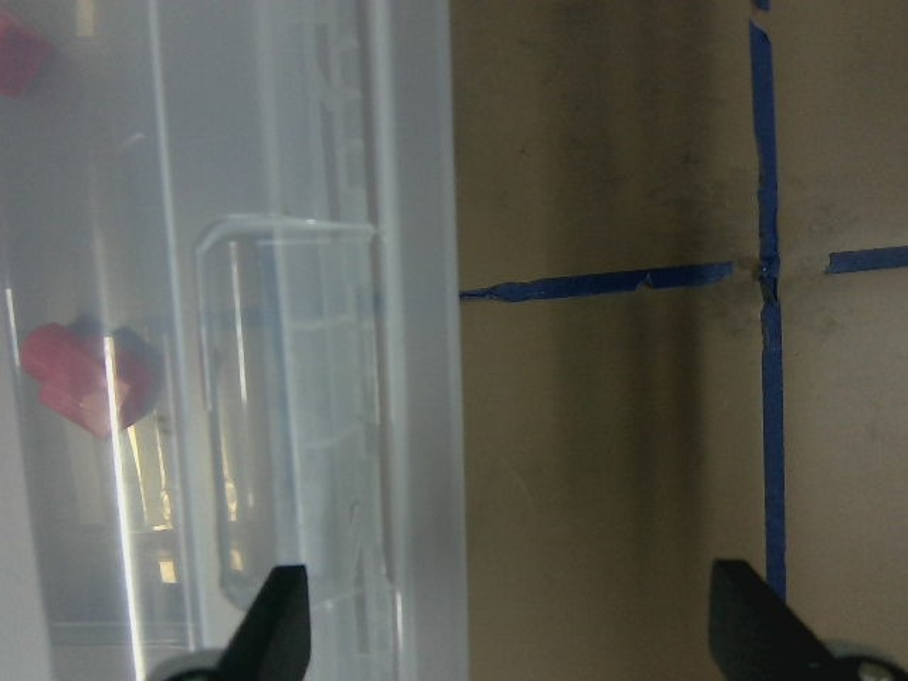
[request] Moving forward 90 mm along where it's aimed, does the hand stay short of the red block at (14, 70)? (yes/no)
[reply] yes
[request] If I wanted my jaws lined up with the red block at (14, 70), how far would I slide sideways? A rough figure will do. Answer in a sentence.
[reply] I need to move sideways to line up with the red block at (14, 70), and the move is 217 mm to the left.
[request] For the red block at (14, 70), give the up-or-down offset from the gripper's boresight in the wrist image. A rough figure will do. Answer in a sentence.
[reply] According to the wrist camera, the red block at (14, 70) sits relative to the claw's center line at 170 mm up.
